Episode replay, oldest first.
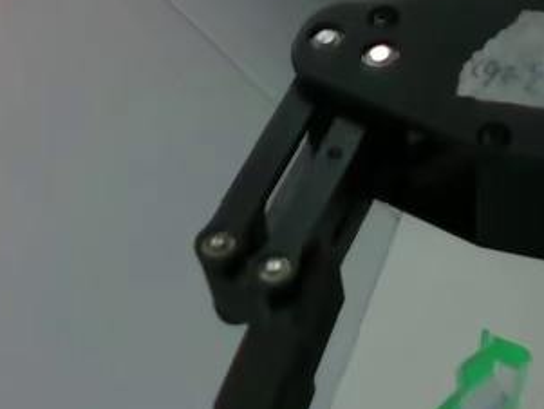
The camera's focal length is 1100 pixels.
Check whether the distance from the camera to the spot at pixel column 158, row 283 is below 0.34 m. no
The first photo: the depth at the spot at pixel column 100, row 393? I'd say 0.561 m.
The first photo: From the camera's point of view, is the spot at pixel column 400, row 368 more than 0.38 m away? yes
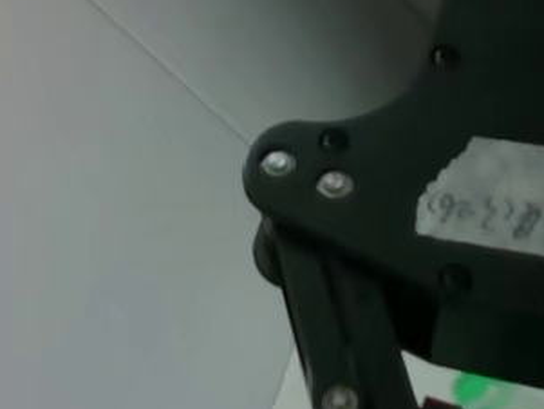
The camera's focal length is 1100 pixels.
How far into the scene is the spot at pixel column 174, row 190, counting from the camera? Its depth is about 0.749 m.
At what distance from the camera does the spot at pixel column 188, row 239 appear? About 0.728 m.
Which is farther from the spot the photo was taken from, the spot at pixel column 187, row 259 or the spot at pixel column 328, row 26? The spot at pixel column 328, row 26 is farther.
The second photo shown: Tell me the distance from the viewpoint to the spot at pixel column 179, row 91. Close to 0.827 m.
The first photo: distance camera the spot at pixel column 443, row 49 The camera is 0.184 m from the spot at pixel column 443, row 49.
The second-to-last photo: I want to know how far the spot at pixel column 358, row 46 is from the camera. Depth: 0.189 m.
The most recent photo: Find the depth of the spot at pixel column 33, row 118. 0.693 m or so.
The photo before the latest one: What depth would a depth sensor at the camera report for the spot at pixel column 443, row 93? 0.178 m or so.
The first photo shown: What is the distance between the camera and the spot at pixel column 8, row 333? It's roughly 0.546 m from the lens.
